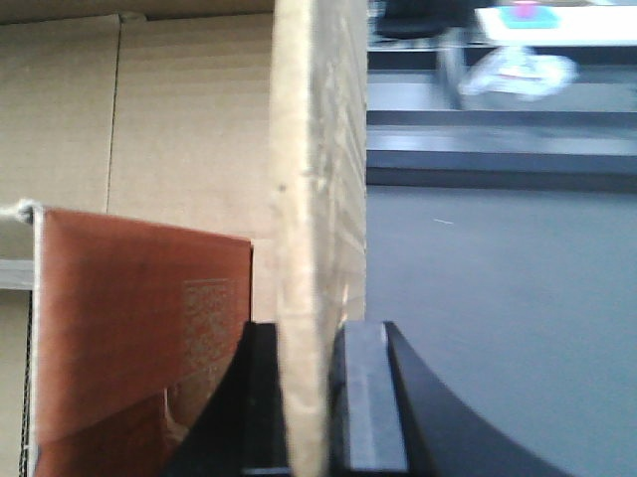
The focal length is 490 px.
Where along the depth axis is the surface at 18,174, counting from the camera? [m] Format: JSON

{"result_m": 0.312}

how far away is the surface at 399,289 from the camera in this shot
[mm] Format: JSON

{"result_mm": 713}

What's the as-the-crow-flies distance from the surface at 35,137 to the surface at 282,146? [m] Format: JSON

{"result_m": 0.296}

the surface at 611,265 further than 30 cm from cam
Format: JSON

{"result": true}

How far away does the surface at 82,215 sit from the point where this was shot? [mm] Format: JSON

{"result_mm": 121}

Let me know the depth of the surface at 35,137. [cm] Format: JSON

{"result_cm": 31.5}

